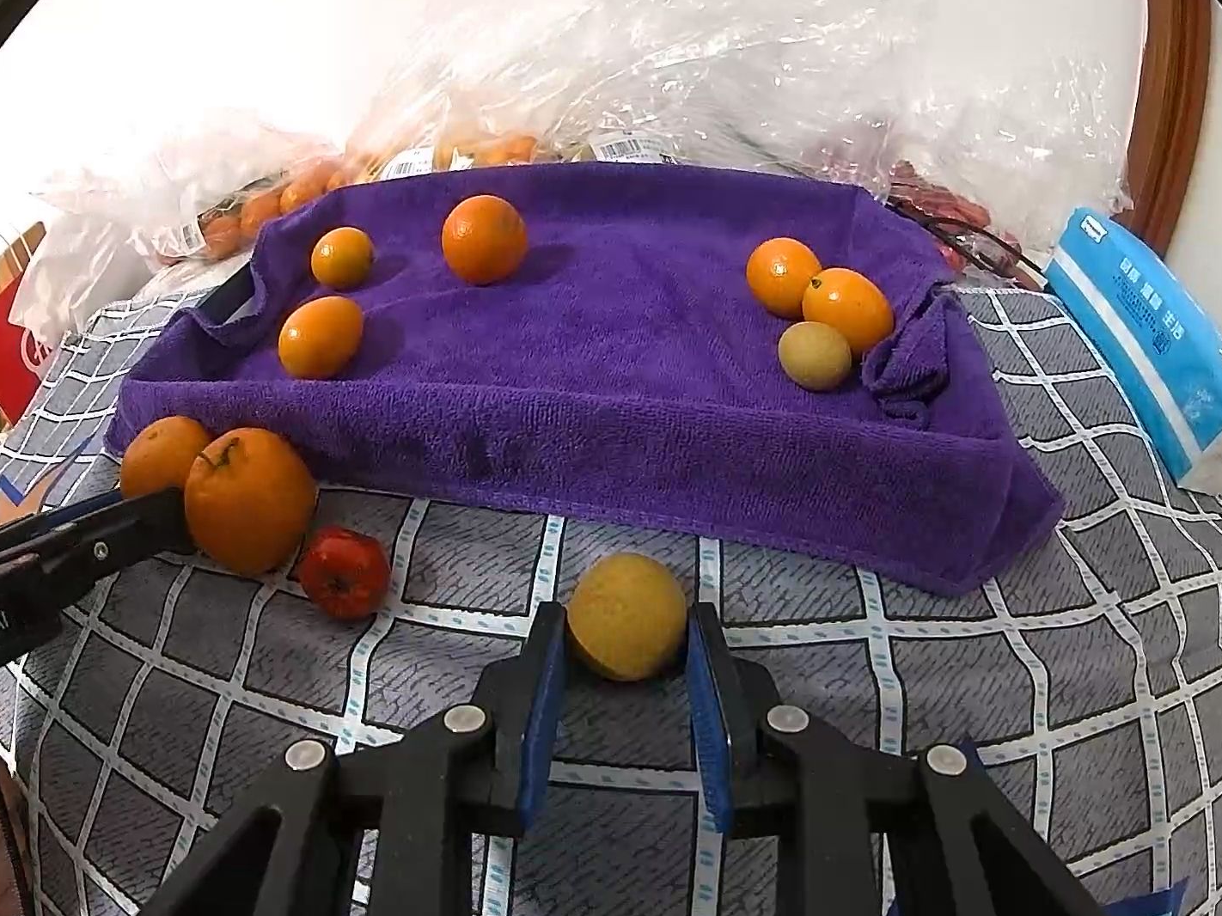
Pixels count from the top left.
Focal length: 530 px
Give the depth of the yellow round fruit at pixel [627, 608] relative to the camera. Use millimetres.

Around 107 millimetres.

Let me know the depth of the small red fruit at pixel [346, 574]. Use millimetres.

118 millimetres.

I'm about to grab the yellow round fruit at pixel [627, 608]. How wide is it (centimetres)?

Something like 2.6 centimetres.

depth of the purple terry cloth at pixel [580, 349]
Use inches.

It's roughly 7.5 inches from the lens.

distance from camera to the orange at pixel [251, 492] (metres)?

About 0.115 metres.

